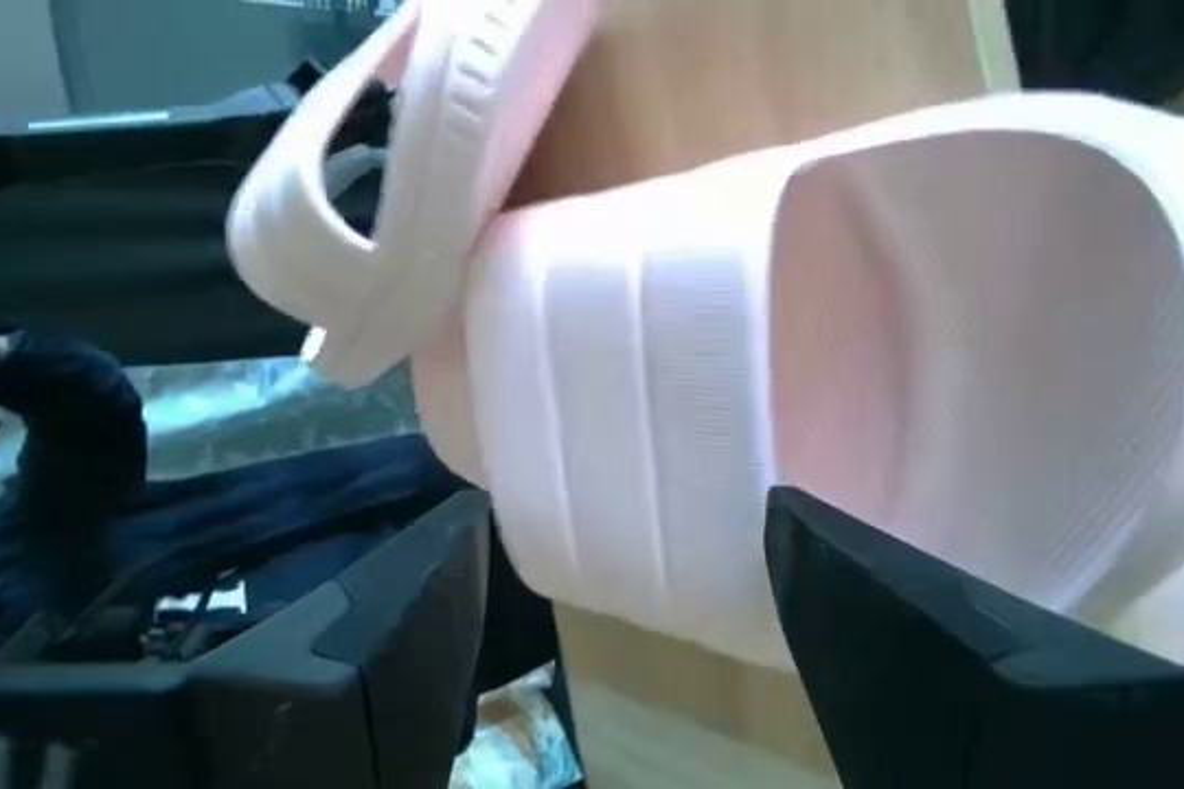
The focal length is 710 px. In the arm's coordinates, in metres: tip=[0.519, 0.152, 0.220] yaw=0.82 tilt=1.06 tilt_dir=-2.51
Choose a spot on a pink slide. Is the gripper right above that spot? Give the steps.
Pink slide: at (474, 55)
Spot straight below the gripper: (854, 470)
Offset right in the image ≈ -0.059 m
Offset up in the image ≈ 0.080 m
Image right, in the arm's axes = (cos(yaw), sin(yaw)) = (cos(0.82), sin(0.82)) = (0.682, 0.731)
Image up, in the arm's axes = (-sin(yaw), cos(yaw)) = (-0.731, 0.682)
Move = offset right * image right + offset up * image up = -0.059 * (0.682, 0.731) + 0.080 * (-0.731, 0.682) = (-0.099, 0.011) m
Target = tip + move = (0.519, 0.152) + (-0.099, 0.011) = (0.420, 0.163) m
Distance to move = sqrt((-0.099)^2 + 0.011^2) = 0.100 m
Lined up (within 0.02 m)? 0.100 >= 0.02, so no
